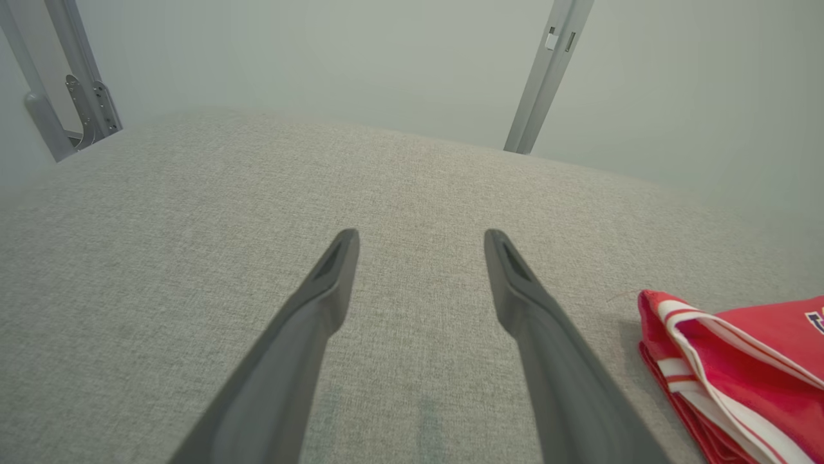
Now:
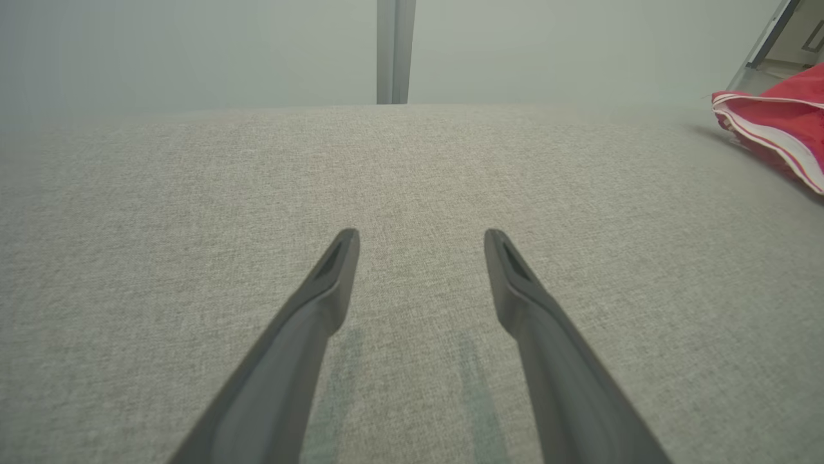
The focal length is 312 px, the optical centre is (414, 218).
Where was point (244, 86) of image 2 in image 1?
[404, 111]
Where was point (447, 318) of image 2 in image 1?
[583, 320]
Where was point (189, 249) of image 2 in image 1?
[416, 226]
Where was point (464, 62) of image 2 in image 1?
[596, 127]
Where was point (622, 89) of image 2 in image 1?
[756, 186]
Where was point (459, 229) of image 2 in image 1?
[594, 266]
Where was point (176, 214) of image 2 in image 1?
[404, 203]
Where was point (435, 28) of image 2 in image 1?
[577, 94]
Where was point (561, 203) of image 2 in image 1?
[678, 272]
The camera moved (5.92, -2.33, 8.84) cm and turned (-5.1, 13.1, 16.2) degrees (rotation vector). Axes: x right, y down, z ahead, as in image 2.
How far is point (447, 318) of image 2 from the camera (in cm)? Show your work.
Match in image 1: (583, 320)
Lens distortion: small
Corrected for the turn = (583, 320) rotated by (5.1, -13.1, -16.2) degrees = (513, 247)
Parallax in y = 247 - 318 = -71 px
Pixels from centre = 247 - 218 = 29 px
Depth = (focal length · move down - pixels from centre · move ahead) / parallax = (312 · (-2.33) - 29 · 8.84) / (-71) = (-726.96 - 256.36) / (-71) = -983.32 / (-71) = 13.8 cm
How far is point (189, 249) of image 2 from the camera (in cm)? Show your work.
Match in image 1: (416, 226)
Lens distortion: small
Corrected for the turn = (416, 226) rotated by (5.1, -13.1, -16.2) degrees = (343, 208)
Parallax in x = 343 - 189 = 154 px
Pixels from centre = 343 - 414 = -71 px
Depth = (focal length · move right - pixels from centre · move ahead) / parallax = (312 · 5.92 - (-71) · 8.84) / 154 = (1847.04 - (-627.64)) / 154 = 2474.68 / 154 = 16.1 cm
